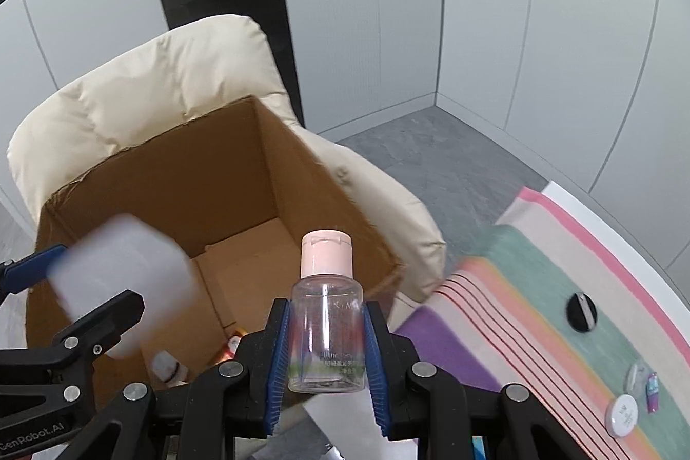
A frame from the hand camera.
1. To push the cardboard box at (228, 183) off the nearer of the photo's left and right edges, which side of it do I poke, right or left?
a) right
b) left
a
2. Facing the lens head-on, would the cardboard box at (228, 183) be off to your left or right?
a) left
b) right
b
